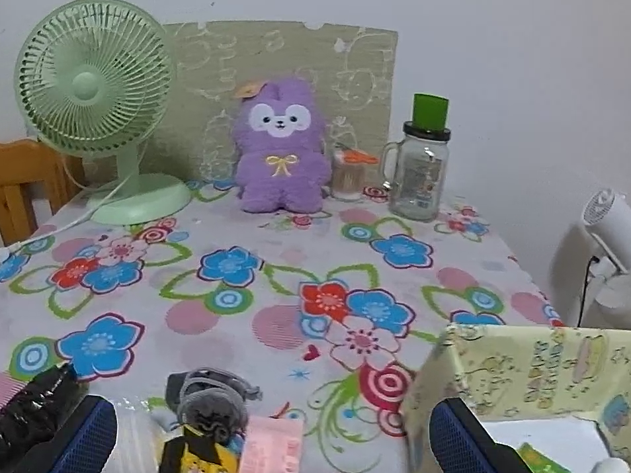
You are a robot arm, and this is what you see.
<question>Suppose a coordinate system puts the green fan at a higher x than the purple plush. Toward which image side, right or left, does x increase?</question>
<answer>Left.</answer>
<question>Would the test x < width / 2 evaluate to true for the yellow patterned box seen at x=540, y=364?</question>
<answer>No.</answer>
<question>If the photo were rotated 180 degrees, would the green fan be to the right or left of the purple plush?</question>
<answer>Right.</answer>
